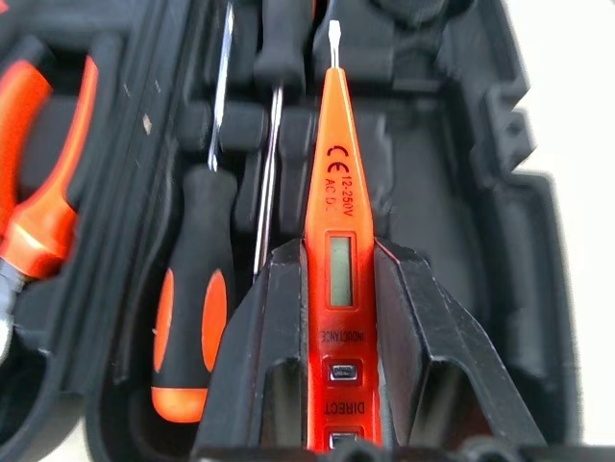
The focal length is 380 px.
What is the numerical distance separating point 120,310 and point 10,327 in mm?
37

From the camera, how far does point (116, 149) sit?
14.3 cm

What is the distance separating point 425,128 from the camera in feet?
0.569

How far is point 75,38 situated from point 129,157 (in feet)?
0.252

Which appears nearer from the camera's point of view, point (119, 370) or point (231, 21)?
point (119, 370)

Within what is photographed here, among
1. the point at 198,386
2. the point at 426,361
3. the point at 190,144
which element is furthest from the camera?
the point at 190,144

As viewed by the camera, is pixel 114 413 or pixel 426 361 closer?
pixel 426 361

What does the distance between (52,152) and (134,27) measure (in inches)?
2.63

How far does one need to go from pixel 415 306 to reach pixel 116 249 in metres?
0.105

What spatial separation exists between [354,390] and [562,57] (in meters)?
0.207

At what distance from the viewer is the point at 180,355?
11.8 cm

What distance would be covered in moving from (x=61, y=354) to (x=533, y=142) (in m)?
0.179

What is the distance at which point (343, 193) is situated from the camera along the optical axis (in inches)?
3.76

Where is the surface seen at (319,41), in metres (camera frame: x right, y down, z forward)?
(0.006, -0.086, 0.169)

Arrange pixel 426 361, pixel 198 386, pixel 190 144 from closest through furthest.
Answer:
pixel 426 361
pixel 198 386
pixel 190 144

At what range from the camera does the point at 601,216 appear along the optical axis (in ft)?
0.533

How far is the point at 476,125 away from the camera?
152 millimetres

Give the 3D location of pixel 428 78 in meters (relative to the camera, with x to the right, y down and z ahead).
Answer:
(0.056, -0.071, 0.174)

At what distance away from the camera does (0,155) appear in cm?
14.5

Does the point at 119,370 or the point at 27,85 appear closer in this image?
the point at 119,370

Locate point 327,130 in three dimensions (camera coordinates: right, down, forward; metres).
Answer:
(0.006, -0.028, 0.104)

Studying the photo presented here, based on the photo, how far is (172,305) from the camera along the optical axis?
0.124m

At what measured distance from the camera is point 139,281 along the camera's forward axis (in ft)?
0.422
